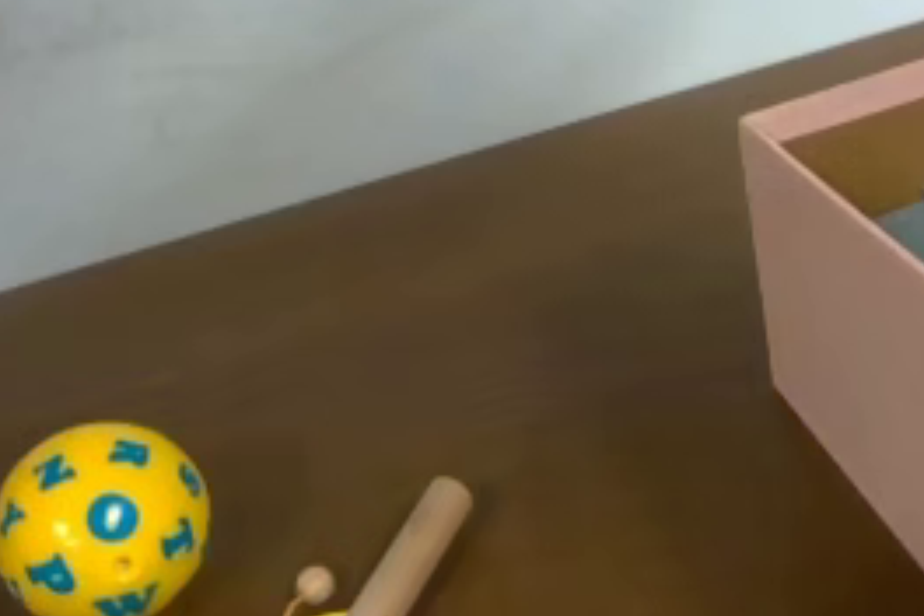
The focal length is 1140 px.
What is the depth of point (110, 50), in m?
0.573
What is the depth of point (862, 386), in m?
0.319
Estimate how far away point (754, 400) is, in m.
0.394
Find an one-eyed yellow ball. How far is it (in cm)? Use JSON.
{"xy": [106, 498], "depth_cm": 33.7}
